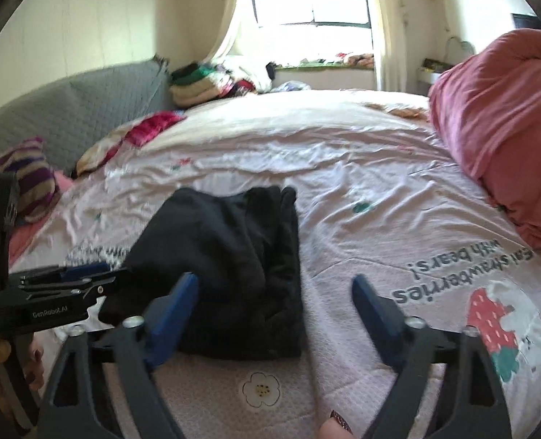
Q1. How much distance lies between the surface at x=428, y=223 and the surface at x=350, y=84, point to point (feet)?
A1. 9 feet.

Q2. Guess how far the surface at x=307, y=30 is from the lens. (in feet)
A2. 8 feet.

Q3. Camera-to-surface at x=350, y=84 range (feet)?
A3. 7 feet.

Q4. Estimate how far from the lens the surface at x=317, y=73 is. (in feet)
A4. 7 feet.

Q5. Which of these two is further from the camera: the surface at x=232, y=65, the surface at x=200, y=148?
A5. The surface at x=232, y=65.

